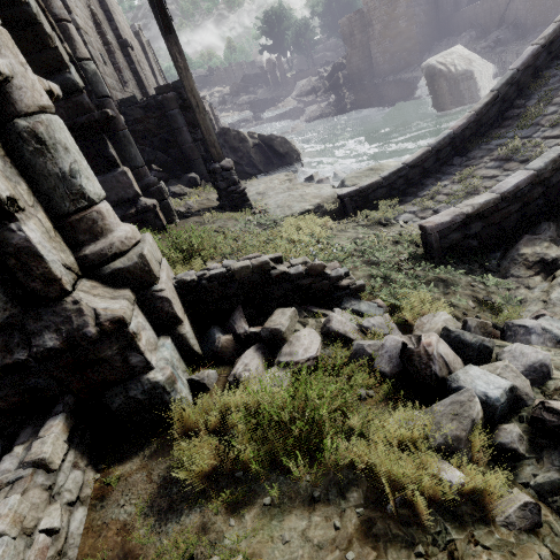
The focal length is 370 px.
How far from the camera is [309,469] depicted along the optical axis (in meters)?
2.55

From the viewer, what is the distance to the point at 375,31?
4129 centimetres

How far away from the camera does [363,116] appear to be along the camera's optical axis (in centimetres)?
3610

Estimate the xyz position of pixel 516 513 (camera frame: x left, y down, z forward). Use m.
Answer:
(-1.46, 1.44, 2.04)

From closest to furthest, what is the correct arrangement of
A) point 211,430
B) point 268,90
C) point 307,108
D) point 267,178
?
1. point 211,430
2. point 267,178
3. point 307,108
4. point 268,90

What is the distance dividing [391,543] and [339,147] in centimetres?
2573

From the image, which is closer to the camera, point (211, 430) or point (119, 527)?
point (119, 527)

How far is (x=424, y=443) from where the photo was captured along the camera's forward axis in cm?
261

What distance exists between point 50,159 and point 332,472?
3250 millimetres

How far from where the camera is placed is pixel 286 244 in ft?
21.5

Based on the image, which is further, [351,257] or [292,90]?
[292,90]

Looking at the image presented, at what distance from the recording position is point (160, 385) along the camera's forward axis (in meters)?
3.03

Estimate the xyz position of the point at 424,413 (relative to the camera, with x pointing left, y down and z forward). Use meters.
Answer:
(-1.11, 1.02, 2.64)

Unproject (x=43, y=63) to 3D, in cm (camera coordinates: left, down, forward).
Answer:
(387, -354, 677)

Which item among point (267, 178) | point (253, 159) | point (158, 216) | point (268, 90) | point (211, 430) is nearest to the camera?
point (211, 430)

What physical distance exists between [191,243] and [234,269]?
2785 mm

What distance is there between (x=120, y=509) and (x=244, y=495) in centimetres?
86

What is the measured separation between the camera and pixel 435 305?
4495mm

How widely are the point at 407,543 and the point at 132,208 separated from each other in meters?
7.65

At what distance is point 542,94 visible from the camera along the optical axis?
8753 millimetres

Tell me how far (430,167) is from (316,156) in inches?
441

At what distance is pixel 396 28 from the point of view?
39.3 m
